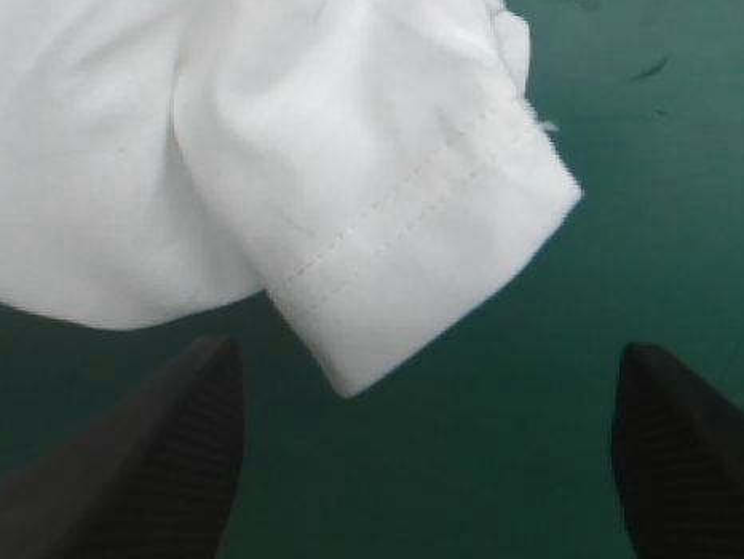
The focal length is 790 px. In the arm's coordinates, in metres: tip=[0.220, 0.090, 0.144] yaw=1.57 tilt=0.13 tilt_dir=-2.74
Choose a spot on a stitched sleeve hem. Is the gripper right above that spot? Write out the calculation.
Stitched sleeve hem: at (438, 243)
Where the gripper would land: (431, 353)
Gap right in the image ~ 0.000 m
Gap up in the image ~ 0.019 m
Image right, in the arm's axes = (cos(yaw), sin(yaw)) = (cos(1.57), sin(1.57)) = (0.001, 1.000)
Image up, in the arm's axes = (-sin(yaw), cos(yaw)) = (-1.000, 0.001)
Move = gap right * image right + gap up * image up = 0.000 * (0.001, 1.000) + 0.019 * (-1.000, 0.001) = (-0.019, 0.000) m
New position = tip + move = (0.220, 0.090) + (-0.019, 0.000) = (0.201, 0.090) m
Length of the move = sqrt((-0.019)**2 + 0.000**2) = 0.019 m
Lined up (within 0.02 m)? 0.019 < 0.02, so yes
